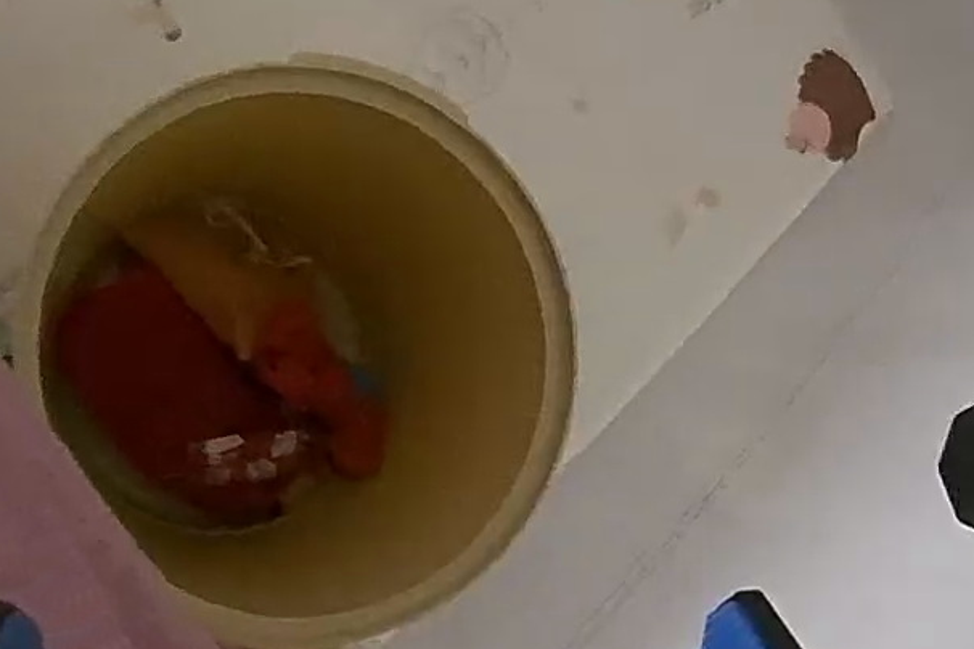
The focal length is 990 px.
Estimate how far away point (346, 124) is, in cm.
52.2
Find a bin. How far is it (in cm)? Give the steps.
Position in the image: (537, 310)
Endpoints: (136, 115), (486, 567)
Size in the image = sqrt((486 - 136)^2 + (567 - 115)^2) = 572 px
Actual size: about 28.6 cm
Depth = focal length * actual size / size in the image = 990 * 28.6 / 572 = 49.5 cm
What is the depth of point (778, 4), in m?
0.923
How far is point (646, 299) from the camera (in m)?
0.857
